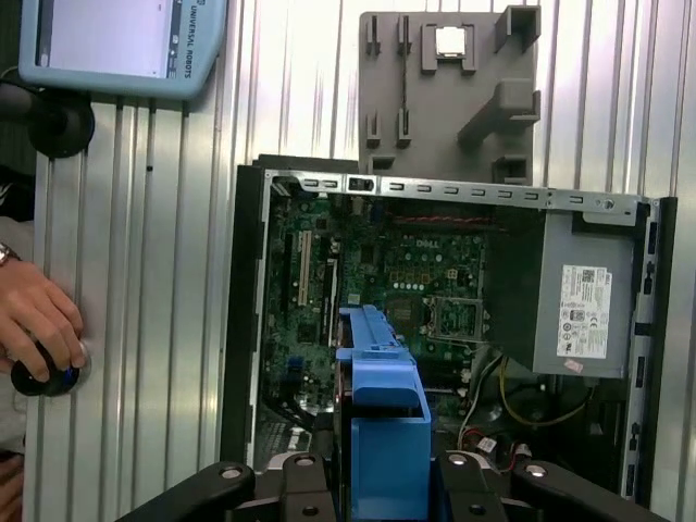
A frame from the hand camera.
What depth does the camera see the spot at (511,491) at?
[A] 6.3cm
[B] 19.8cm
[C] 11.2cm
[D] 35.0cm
[C] 11.2cm
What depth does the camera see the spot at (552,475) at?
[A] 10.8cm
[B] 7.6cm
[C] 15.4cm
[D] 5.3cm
[A] 10.8cm
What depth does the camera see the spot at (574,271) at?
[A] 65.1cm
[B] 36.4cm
[B] 36.4cm
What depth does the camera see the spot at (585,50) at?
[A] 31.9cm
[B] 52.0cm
[B] 52.0cm
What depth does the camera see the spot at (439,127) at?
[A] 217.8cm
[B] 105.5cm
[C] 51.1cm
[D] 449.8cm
[C] 51.1cm
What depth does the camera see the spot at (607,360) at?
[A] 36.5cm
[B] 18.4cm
[A] 36.5cm
